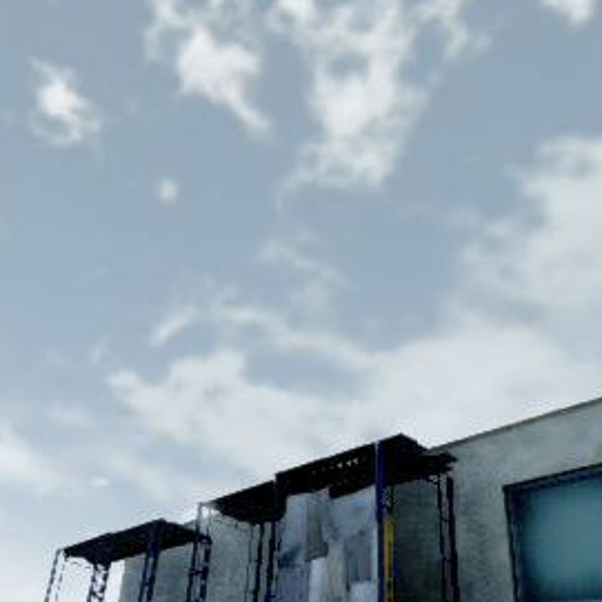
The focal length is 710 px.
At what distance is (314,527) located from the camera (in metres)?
14.6

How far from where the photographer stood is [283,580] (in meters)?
14.7

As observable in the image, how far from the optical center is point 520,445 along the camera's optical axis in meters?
15.3

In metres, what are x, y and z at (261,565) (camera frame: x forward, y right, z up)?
(18.45, -1.19, -7.03)

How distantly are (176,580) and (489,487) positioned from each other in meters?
11.6

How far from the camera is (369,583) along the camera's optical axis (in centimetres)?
1302

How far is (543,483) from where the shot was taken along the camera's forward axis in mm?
14750

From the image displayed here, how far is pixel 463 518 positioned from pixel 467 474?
959mm

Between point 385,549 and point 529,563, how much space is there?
120 inches

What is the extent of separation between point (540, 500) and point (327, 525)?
4.14 meters

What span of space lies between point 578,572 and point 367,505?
3.78 m

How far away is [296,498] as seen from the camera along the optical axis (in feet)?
51.1

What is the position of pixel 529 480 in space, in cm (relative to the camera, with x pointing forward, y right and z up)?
(1489, 434, -365)

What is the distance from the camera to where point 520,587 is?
555 inches

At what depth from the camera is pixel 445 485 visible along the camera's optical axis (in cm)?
1620

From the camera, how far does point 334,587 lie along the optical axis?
532 inches

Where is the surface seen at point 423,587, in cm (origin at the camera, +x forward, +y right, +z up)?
(1541, 242, -614)
